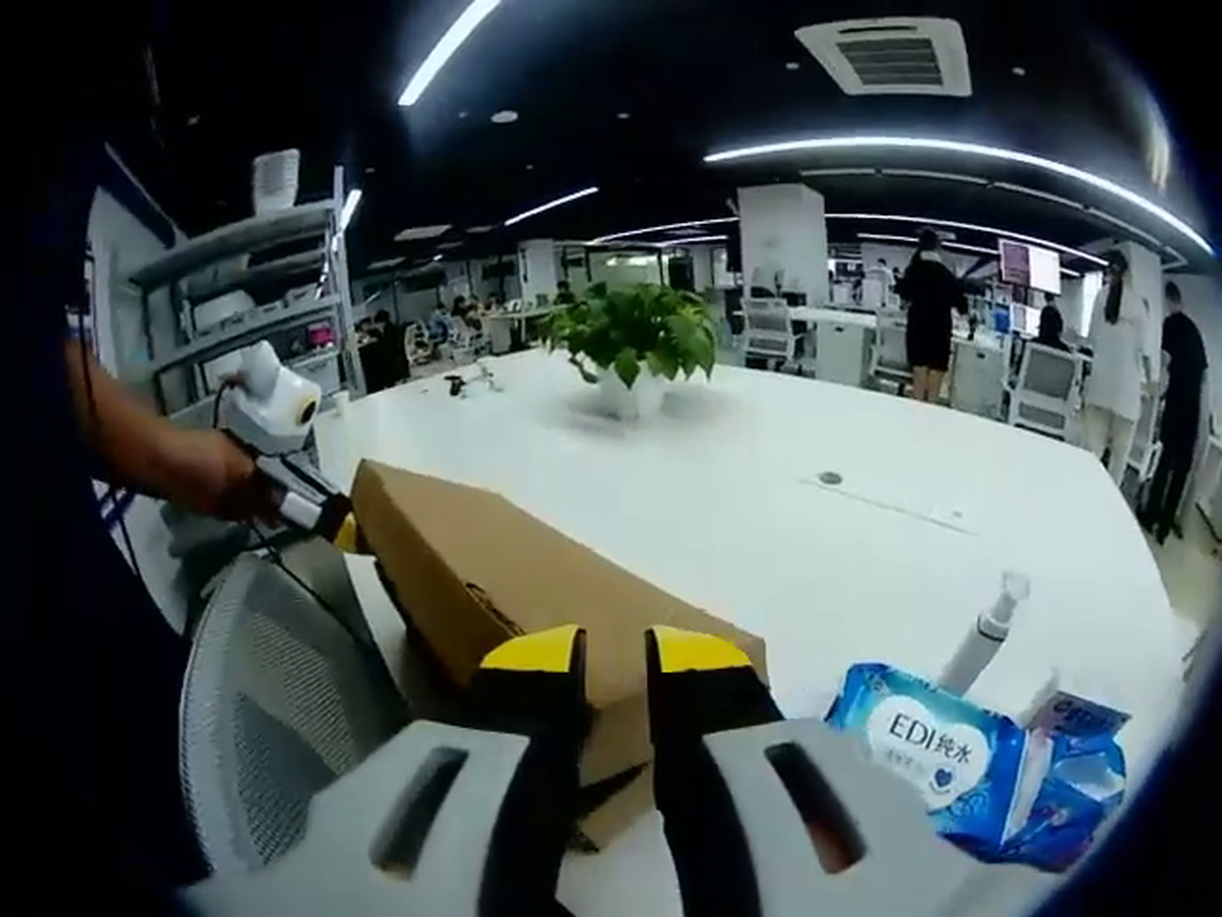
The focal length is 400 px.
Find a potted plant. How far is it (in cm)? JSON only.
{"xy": [642, 335], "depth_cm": 75.9}
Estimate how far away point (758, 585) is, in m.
0.376
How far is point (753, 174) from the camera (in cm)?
438.7
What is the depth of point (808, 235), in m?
4.555
